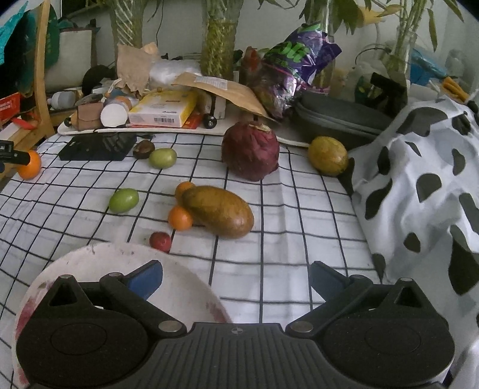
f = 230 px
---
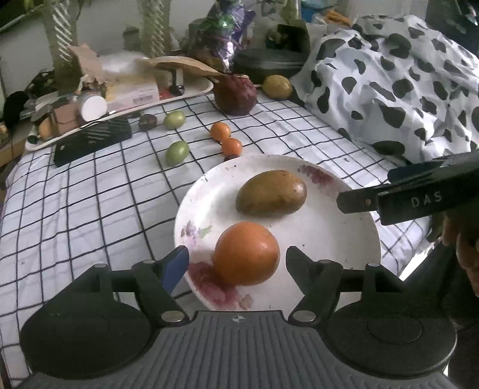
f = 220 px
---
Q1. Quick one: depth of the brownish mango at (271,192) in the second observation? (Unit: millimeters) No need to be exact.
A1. 215 mm

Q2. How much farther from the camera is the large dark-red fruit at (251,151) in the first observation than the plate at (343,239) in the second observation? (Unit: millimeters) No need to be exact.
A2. 37 mm

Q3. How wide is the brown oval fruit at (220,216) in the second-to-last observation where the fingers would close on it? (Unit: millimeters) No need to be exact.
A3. 42 mm

